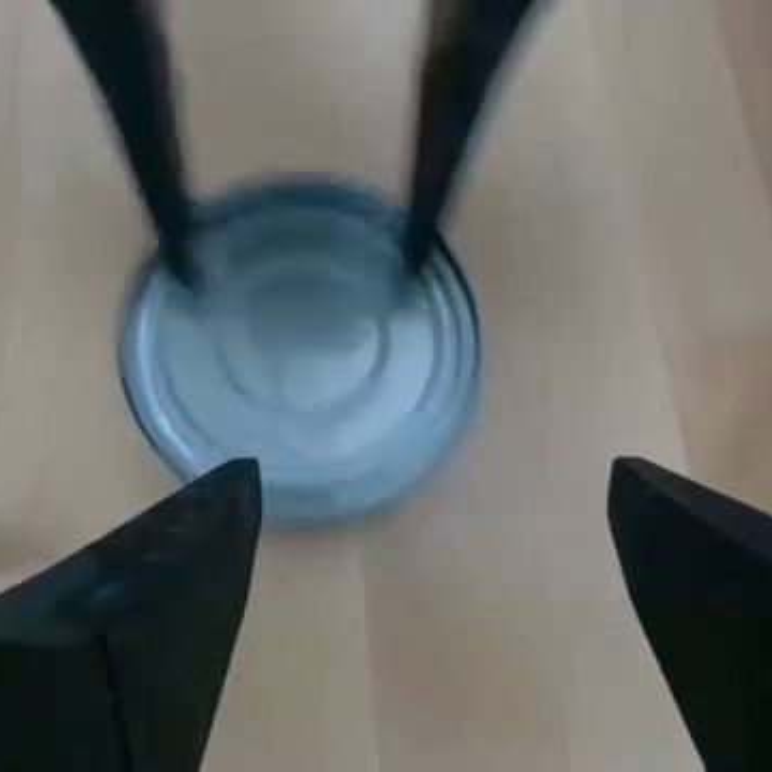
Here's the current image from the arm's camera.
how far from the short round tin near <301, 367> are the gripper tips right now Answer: 8.5 cm
